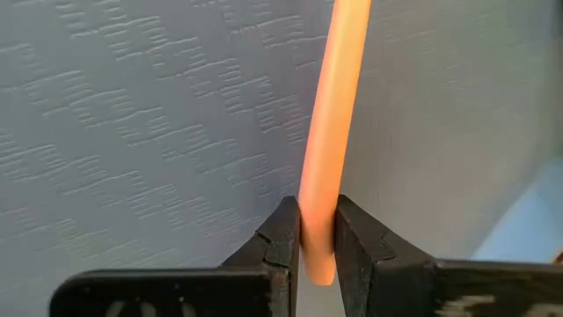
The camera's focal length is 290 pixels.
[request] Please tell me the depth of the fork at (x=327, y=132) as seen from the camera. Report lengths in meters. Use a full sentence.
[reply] The range from the camera to the fork at (x=327, y=132) is 0.09 meters.
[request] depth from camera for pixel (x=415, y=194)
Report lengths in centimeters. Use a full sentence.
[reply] Pixel (x=415, y=194) has a depth from the camera of 14 centimeters.
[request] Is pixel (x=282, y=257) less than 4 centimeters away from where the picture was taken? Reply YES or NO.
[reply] NO
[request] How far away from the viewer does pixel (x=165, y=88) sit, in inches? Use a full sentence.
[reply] The depth of pixel (x=165, y=88) is 3 inches.
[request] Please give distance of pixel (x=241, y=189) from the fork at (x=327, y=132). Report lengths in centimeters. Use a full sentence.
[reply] The distance separating pixel (x=241, y=189) and the fork at (x=327, y=132) is roughly 4 centimeters.
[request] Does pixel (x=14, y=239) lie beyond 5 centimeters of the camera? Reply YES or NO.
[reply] YES
